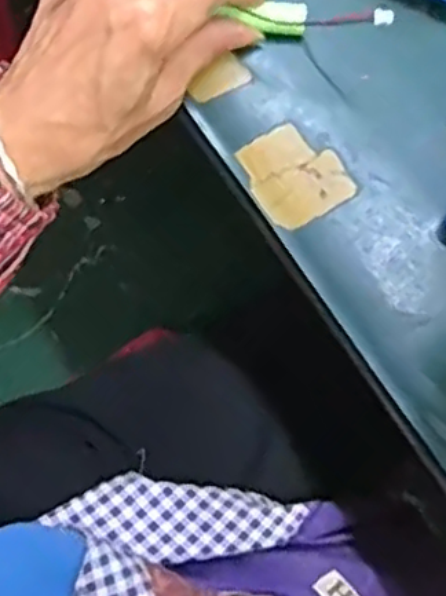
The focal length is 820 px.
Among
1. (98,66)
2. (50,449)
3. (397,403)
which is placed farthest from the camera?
(50,449)

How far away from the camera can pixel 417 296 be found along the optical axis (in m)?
0.358

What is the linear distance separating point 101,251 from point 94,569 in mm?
703

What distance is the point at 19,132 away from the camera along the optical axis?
1.020 feet

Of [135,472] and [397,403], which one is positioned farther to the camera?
[135,472]

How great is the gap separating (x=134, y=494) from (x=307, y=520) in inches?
3.85

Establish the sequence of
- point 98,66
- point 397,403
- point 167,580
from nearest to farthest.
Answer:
point 98,66 < point 397,403 < point 167,580

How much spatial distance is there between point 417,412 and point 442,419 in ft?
0.034

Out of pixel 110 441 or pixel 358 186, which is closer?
pixel 358 186

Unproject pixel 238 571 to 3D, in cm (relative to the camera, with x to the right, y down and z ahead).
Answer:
(0.8, 14.3, 46.3)

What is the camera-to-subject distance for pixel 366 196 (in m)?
0.360

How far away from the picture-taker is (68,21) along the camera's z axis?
30.4cm

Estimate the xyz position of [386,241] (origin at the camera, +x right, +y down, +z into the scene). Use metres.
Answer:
(0.071, -0.025, 0.358)

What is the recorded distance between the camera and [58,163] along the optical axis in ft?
1.043

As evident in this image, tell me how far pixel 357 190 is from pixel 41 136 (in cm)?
13.9

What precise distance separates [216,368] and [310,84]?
8.10 inches

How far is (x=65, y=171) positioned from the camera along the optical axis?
12.66 inches

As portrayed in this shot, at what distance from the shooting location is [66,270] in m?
1.055

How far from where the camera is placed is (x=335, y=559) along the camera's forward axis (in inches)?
19.29

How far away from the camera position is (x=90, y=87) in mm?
301

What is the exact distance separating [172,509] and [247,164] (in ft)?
0.658

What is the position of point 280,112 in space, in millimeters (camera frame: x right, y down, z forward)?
(26, -84, 361)

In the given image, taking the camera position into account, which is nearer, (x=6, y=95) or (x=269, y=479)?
(x=6, y=95)
